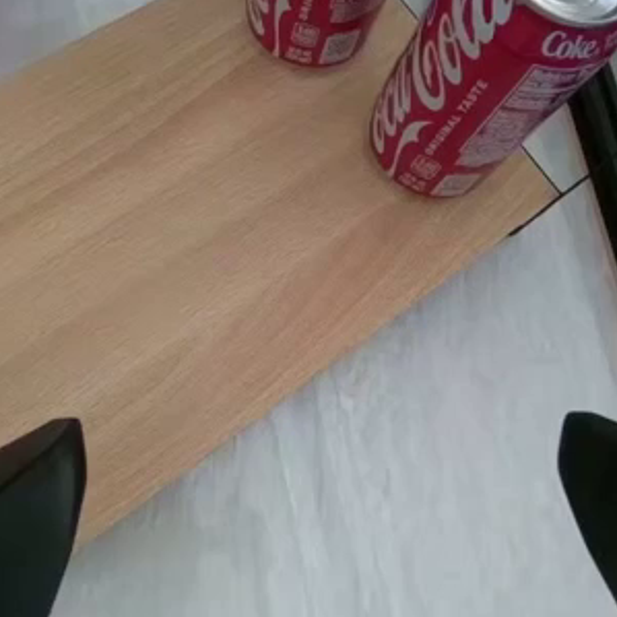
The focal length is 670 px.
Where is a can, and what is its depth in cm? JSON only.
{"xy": [310, 11], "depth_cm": 29.6}
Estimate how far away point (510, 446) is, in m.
0.353
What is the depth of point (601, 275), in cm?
38.6
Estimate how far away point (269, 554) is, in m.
0.321
